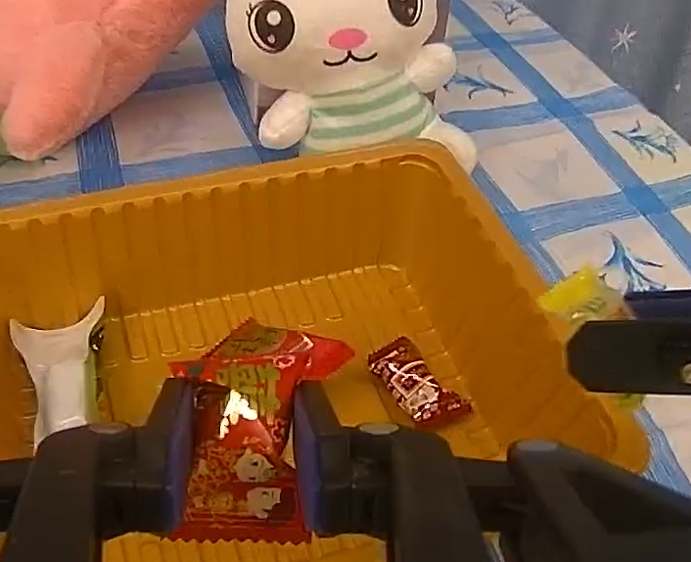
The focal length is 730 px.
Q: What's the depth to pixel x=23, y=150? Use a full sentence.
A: In camera coordinates, pixel x=23, y=150 has a depth of 37.0 cm.
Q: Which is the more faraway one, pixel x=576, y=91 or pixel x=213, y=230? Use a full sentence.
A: Looking at pixel x=576, y=91 and pixel x=213, y=230, the one further back is pixel x=576, y=91.
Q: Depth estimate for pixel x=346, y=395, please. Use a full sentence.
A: Pixel x=346, y=395 sits 35.3 cm from the camera.
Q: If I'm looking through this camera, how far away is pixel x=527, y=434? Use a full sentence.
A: From the lens, pixel x=527, y=434 is about 32.8 cm away.
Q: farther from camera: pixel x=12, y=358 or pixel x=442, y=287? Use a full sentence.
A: Looking at pixel x=12, y=358 and pixel x=442, y=287, the one further back is pixel x=442, y=287.
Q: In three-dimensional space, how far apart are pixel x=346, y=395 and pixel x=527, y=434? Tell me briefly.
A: Straight-line distance, pixel x=346, y=395 to pixel x=527, y=434: 8.9 cm.
